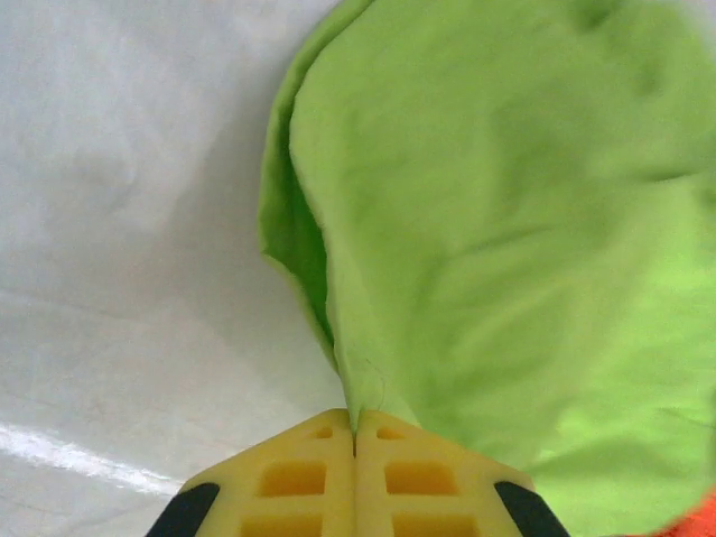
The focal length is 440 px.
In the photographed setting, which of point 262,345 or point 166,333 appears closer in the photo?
point 166,333

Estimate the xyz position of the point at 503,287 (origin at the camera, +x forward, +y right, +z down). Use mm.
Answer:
(229, 76, 10)

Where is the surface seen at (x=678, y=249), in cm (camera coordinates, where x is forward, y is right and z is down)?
(25.9, 18.9, -1.1)

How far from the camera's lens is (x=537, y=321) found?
0.236 m

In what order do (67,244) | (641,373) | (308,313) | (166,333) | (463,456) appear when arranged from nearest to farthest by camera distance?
1. (463,456)
2. (67,244)
3. (166,333)
4. (308,313)
5. (641,373)

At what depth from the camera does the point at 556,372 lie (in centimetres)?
24.1

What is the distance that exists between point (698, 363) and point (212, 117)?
314 millimetres

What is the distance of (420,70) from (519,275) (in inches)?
4.61

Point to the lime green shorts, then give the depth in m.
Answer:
(504,223), 0.231 m

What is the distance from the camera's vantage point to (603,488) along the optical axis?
10.09 inches

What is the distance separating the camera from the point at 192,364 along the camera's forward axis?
194 mm

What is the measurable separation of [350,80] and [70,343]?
16.5 centimetres

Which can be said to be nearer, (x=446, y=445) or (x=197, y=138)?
(x=446, y=445)

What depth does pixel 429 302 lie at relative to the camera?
221mm

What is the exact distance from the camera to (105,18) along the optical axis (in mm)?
158

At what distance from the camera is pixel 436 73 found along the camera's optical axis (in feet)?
0.742

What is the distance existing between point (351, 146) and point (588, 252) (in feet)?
0.466

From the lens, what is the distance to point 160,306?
0.183 m
